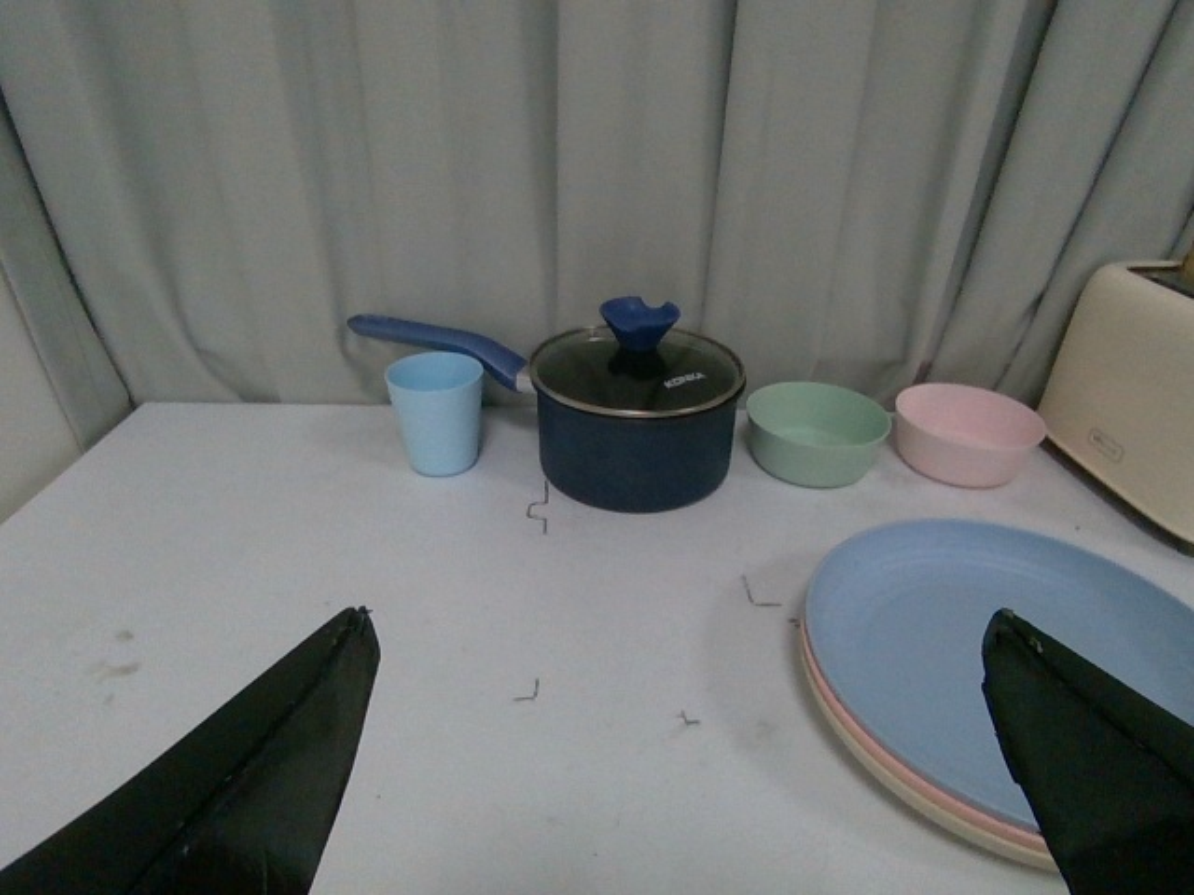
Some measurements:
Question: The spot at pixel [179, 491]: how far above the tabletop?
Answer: 0 mm.

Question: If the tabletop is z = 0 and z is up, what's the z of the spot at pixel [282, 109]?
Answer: 272 mm.

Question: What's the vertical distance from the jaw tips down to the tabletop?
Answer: 256 mm.

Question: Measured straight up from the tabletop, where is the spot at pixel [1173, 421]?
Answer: 82 mm.

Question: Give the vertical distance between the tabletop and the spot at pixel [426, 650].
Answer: 0 mm.

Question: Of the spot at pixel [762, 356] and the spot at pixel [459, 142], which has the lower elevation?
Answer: The spot at pixel [762, 356].

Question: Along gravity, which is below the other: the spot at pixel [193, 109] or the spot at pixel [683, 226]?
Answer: The spot at pixel [683, 226].

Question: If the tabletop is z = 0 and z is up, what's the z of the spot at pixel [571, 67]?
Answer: 301 mm.

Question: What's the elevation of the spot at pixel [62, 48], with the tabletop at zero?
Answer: 309 mm.

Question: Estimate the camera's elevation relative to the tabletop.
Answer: 325 mm.

